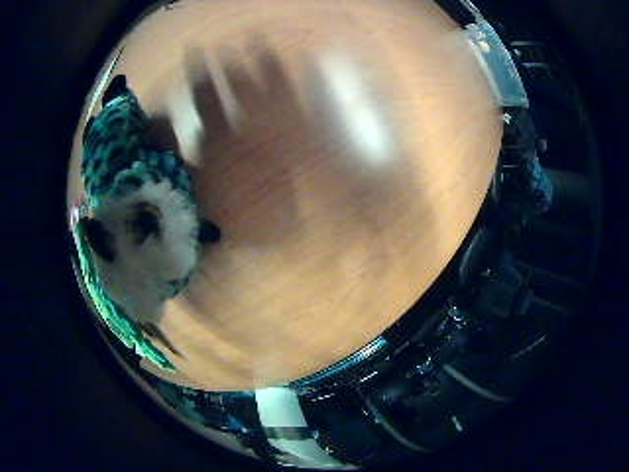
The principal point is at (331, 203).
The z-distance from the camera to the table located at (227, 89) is 2.8in.
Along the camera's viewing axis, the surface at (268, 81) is 3.2in out.
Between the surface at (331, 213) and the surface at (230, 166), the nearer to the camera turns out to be the surface at (230, 166).
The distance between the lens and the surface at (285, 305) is 4.2in.
